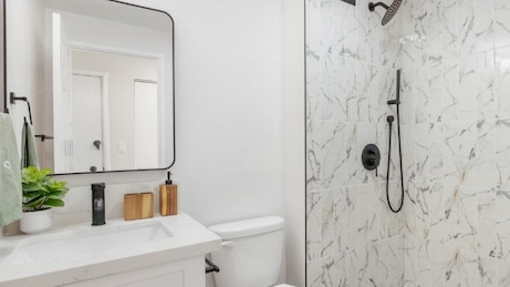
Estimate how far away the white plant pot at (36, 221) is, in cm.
123.3
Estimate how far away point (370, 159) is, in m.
2.16
